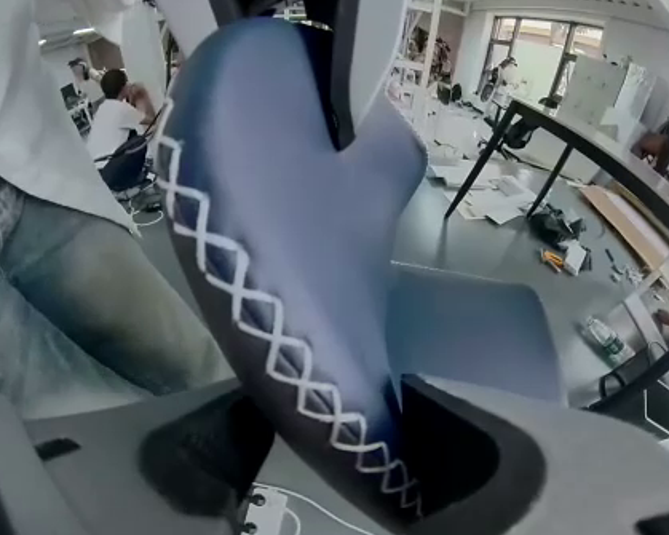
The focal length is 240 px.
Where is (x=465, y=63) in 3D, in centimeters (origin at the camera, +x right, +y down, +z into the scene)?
(376.3, -579.0, 505.7)

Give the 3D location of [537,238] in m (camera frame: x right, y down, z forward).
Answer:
(1.309, -0.173, 1.283)

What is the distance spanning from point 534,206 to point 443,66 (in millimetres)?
2701

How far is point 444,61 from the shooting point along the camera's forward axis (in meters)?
2.53

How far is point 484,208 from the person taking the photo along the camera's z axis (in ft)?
4.70

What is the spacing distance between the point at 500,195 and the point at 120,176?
2745 mm

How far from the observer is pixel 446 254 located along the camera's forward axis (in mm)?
1170

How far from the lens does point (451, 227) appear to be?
4.310ft

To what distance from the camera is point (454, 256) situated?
1167 millimetres

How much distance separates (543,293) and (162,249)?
202.5cm

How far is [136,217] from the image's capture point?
1.28m

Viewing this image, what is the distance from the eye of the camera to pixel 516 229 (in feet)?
4.39

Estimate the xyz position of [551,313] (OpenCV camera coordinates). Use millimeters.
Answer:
(1055, 236, 936)

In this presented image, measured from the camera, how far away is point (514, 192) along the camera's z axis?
57.78 inches

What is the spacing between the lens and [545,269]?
44.08 inches

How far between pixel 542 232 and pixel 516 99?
3.164ft
